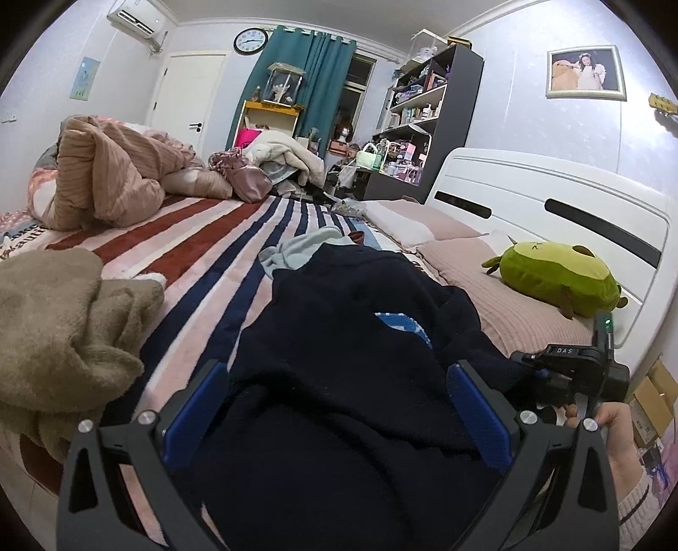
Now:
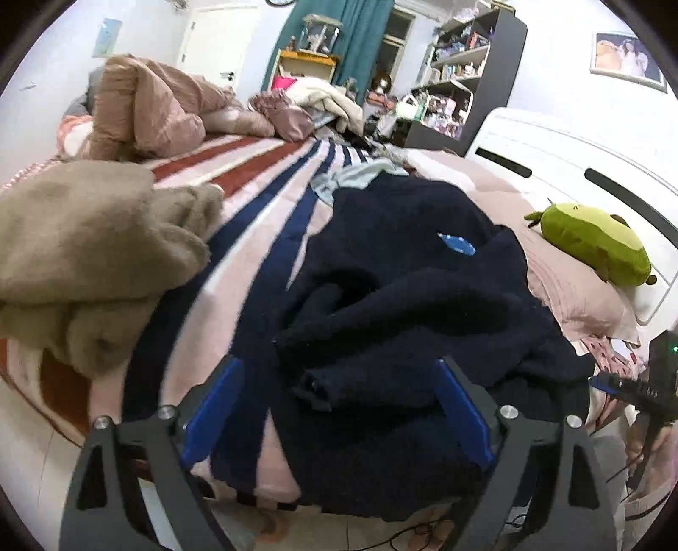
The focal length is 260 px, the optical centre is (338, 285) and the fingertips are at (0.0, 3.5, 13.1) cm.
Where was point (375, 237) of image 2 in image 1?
[304, 329]
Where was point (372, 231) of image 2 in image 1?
[302, 322]
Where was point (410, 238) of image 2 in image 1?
[343, 323]
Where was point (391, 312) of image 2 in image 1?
[314, 410]
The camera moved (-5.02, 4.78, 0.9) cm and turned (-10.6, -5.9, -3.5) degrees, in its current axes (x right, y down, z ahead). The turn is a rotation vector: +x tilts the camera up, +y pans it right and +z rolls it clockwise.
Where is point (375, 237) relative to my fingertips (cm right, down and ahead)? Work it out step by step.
Match in image 1: (304, 329)
Lens distortion: small
With the camera's turn undone = (304, 329) rotated by (10.6, 5.9, 3.5) degrees = (330, 279)
Shift in x = 330 − 375 = -45 px
Pixels from centre = 330 − 338 = -8 px
Depth = (focal length × move right − pixels from centre × move ahead) / shift = (260 × (-5.02) − (-8) × 0.9) / (-45) = (-1305.2 − (-7.2)) / (-45) = -1298 / (-45) = 28.8 cm
Right of the camera ≈ 4.2 cm
Down from the camera ≈ -5.5 cm
Offset = (right, down, depth) − fingertips = (4.2, -5.5, 28.8) − (0.0, 3.5, 13.1) = (4.2, -9.0, 15.7) cm
Between the fingers? no
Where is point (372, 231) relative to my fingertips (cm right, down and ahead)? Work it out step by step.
Match in image 1: (302, 322)
Lens distortion: small
With the camera's turn undone = (302, 322) rotated by (10.6, 5.9, 3.5) degrees = (329, 272)
Shift in x = 329 − 372 = -43 px
Pixels from centre = 329 − 338 = -9 px
Depth = (focal length × move right − pixels from centre × move ahead) / shift = (260 × (-5.02) − (-9) × 0.9) / (-43) = (-1305.2 − (-8.1)) / (-43) = -1297.1 / (-43) = 30.2 cm
Right of the camera ≈ 4.1 cm
Down from the camera ≈ -6.4 cm
Offset = (right, down, depth) − fingertips = (4.1, -6.4, 30.2) − (0.0, 3.5, 13.1) = (4.1, -9.9, 17.1) cm
Between the fingers? no
